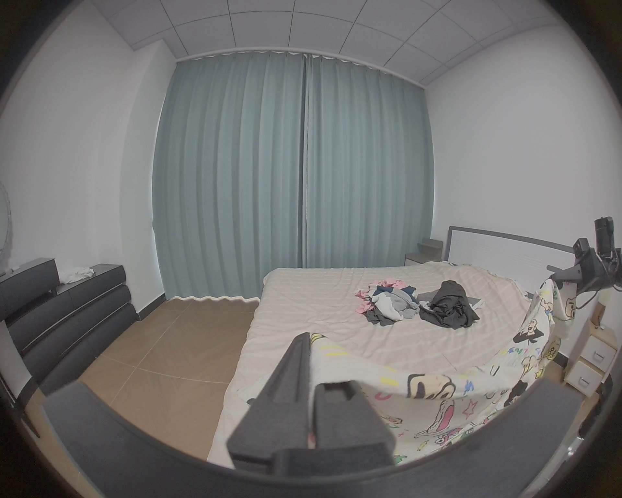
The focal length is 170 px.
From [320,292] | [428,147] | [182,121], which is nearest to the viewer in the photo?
[320,292]

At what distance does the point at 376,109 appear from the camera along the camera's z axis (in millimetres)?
1536

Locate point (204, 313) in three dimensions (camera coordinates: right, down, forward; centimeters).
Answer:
(-104.5, 63.4, 143.2)

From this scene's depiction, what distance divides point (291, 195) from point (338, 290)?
1.00 meters

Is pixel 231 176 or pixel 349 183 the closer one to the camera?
pixel 231 176

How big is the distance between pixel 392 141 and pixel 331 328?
2.06 meters

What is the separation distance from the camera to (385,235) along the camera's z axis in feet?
6.04

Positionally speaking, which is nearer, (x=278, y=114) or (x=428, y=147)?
(x=278, y=114)

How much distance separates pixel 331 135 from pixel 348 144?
20.8 centimetres

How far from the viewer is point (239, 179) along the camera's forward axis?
1.48 metres

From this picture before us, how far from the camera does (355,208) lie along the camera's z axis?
1.72 metres

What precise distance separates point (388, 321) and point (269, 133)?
181.1 centimetres

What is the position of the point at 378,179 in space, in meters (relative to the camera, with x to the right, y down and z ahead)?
(0.763, -0.768, 1.705)

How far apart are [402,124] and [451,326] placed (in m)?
2.21

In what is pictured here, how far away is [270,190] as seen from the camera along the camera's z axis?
5.077 feet

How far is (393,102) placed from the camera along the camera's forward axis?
154.5 cm

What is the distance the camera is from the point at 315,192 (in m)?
1.61

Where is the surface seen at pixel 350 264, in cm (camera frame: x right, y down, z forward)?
(44.7, 16.9, 183.7)

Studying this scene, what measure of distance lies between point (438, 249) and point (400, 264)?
0.52 metres

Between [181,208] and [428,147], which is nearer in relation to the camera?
[181,208]

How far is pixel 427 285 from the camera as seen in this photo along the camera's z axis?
1.10 m

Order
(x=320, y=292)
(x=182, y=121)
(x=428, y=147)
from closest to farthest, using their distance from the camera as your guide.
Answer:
(x=320, y=292) < (x=182, y=121) < (x=428, y=147)

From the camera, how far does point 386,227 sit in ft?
5.99
